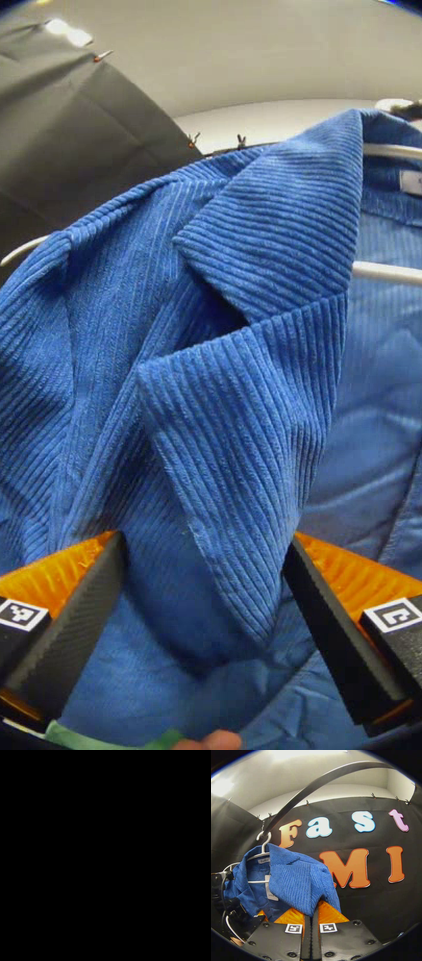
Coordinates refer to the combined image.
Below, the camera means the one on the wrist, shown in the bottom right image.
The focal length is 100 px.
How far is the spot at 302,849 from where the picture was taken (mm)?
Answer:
771 mm
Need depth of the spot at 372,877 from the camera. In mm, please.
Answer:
540 mm
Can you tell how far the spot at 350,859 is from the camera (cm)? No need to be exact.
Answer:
63 cm
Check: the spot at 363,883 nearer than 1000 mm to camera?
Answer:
yes
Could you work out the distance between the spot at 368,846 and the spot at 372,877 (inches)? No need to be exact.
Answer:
10 in
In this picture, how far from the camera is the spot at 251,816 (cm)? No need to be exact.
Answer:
92 cm
